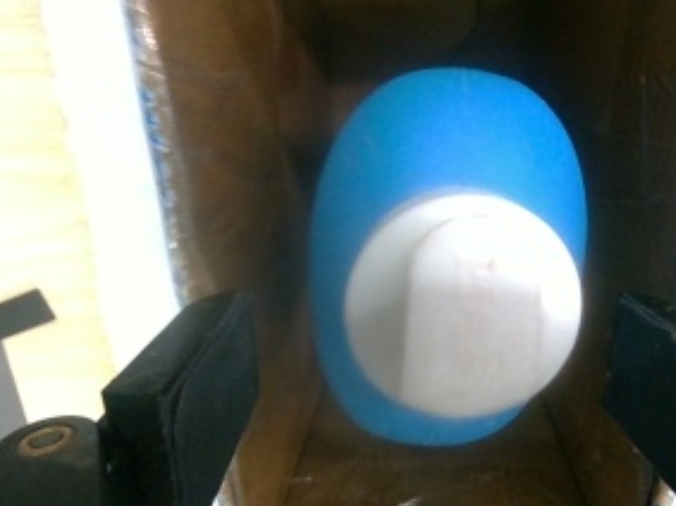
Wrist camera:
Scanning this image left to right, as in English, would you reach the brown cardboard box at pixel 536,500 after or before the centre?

After

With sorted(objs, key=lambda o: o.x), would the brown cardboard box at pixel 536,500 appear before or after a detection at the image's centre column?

After

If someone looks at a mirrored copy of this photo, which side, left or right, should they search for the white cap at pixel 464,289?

Left

